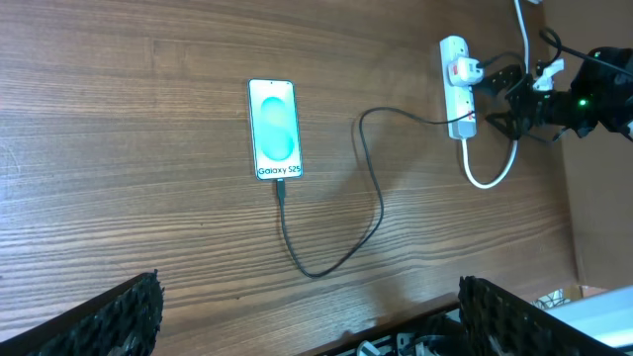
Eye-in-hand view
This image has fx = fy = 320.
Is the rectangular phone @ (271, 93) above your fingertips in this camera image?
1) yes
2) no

1)

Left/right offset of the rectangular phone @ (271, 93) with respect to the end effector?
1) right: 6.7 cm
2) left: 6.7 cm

2)

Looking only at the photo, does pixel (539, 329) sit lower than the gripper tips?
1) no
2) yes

2)

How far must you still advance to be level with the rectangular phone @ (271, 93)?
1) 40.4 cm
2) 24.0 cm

1)

